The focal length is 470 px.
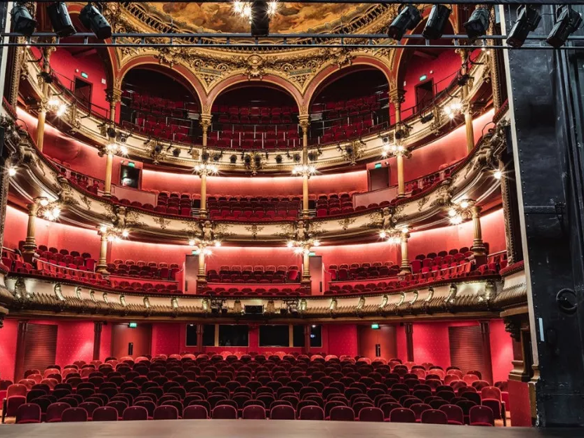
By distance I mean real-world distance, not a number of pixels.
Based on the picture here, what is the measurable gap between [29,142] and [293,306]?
11.3 m

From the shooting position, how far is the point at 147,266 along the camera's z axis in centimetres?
2014

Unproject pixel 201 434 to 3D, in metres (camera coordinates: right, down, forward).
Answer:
(-1.00, 2.37, 5.11)

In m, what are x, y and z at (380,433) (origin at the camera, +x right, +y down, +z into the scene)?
(1.00, 2.45, 5.50)

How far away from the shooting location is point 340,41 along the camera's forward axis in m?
23.0

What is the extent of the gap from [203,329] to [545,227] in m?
14.8

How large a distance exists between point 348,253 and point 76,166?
13.0 meters

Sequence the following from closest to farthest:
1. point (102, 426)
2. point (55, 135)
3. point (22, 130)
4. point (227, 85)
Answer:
1. point (102, 426)
2. point (22, 130)
3. point (55, 135)
4. point (227, 85)

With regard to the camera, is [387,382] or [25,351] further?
[25,351]

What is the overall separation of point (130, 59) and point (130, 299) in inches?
440

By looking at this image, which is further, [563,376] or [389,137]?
[389,137]

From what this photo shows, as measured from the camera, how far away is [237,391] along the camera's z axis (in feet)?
31.4

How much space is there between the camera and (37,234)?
1721cm

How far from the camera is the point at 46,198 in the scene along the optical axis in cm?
1418

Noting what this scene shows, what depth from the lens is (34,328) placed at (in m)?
14.0

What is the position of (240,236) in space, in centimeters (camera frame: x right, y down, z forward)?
(-236, 78, 2127)

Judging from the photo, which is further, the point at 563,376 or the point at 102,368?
the point at 102,368

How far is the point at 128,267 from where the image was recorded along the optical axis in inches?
758

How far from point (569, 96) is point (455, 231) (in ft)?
42.9

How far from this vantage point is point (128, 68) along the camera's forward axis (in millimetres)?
20879

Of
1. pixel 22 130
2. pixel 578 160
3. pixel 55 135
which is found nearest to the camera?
pixel 578 160

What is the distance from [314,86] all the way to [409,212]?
8.66m

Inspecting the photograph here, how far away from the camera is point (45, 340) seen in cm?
1427
